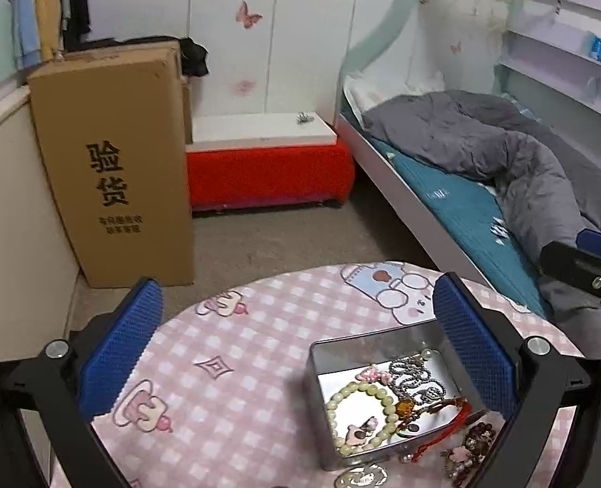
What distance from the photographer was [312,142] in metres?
1.429

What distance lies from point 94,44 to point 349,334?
1.437 m

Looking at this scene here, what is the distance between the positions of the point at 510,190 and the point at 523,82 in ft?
4.086

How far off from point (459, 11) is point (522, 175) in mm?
1177

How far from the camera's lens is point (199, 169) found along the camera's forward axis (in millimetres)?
1311

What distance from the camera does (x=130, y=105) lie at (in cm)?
75.4

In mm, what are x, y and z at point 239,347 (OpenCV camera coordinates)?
(-57, 100, 307)

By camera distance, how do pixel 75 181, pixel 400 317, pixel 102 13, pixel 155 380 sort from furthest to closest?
pixel 102 13
pixel 75 181
pixel 400 317
pixel 155 380

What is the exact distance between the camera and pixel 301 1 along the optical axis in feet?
4.106

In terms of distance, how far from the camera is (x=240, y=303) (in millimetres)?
347

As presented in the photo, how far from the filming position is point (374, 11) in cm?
134.8

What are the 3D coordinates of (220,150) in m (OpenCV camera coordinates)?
(-0.332, -0.382, 1.329)

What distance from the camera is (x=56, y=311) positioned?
87.8 cm

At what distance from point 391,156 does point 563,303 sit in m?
0.867

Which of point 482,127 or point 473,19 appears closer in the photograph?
point 482,127

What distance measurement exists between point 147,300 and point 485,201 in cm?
120.9

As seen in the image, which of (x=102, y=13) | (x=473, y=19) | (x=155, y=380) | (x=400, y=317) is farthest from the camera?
(x=473, y=19)

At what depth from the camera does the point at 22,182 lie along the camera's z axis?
67.7cm

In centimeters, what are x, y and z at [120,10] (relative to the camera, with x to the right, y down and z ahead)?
(-80.6, -97.9, 104.5)

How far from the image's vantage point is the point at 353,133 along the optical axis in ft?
4.972

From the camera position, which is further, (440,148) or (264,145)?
(264,145)

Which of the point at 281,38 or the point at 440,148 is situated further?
the point at 281,38

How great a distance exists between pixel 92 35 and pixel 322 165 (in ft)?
3.915
